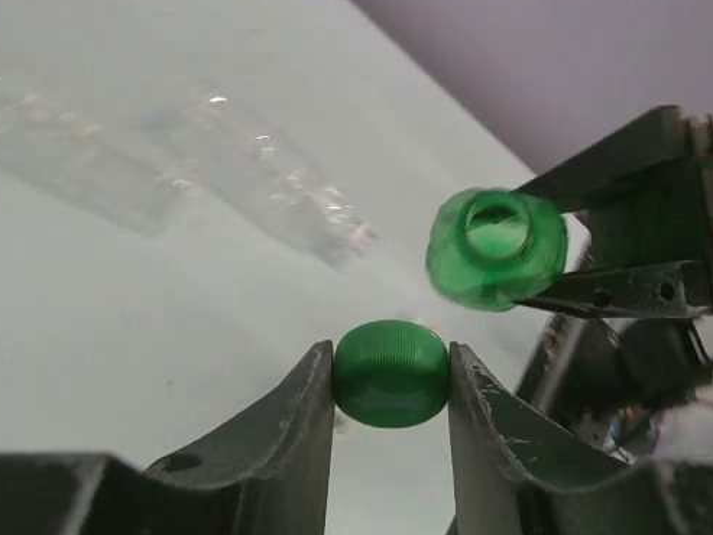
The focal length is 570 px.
**Looking at this photo, is point (77, 359) farther from the camera than point (423, 88)? Write 1 for yes and 0 for no.**
0

**Please report the distance between the lens and point (245, 7).**
around 65.3 centimetres

**Where along the depth axis is point (645, 97), counting from the camera?**
around 69.0 centimetres

**Point (383, 379): more than 30 centimetres from the lens or not? Write 1 for yes and 0 for no.**
0

**Check which of point (294, 272) and point (687, 62) is farther from the camera.**
point (687, 62)

